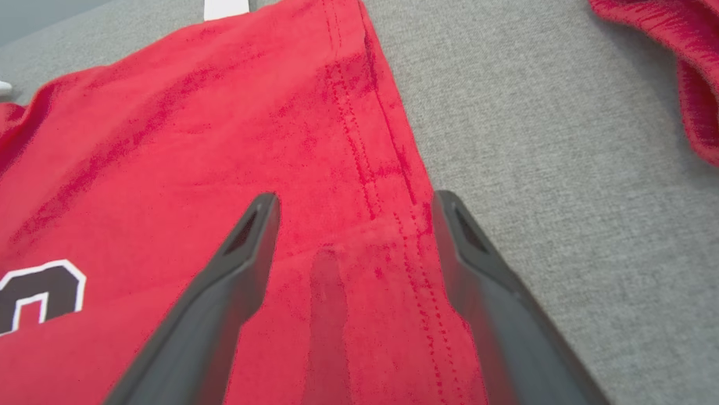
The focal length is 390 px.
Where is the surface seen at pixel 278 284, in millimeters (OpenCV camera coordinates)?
(-29, 29, 138)

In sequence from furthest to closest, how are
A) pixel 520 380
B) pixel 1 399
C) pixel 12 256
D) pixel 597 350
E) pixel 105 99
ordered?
pixel 105 99 → pixel 12 256 → pixel 1 399 → pixel 597 350 → pixel 520 380

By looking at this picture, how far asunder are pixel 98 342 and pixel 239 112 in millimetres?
109

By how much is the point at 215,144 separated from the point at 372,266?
92 mm

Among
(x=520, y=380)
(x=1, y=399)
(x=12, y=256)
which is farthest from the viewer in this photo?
(x=12, y=256)

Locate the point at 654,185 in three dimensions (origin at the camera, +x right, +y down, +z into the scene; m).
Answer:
(0.100, -0.006, 0.134)

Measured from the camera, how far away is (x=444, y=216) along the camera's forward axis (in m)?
0.10

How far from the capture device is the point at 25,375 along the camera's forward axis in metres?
0.14

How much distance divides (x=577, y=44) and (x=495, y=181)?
74 millimetres

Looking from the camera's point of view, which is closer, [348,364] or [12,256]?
[348,364]

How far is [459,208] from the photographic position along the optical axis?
0.319ft

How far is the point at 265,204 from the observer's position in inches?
3.97

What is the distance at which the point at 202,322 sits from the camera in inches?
2.75

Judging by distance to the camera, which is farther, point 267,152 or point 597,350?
point 267,152

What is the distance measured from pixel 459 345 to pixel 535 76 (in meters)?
0.11

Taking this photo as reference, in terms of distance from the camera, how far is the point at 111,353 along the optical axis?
14.1cm

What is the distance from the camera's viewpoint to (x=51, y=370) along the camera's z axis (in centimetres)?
14.2

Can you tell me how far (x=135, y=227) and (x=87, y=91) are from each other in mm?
93

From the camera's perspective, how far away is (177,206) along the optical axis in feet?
0.54

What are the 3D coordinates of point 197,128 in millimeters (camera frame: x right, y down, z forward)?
(-77, -35, 178)

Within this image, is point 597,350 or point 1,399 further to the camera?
point 1,399

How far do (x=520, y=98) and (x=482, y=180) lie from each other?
4.0 centimetres

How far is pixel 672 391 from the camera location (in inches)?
4.47
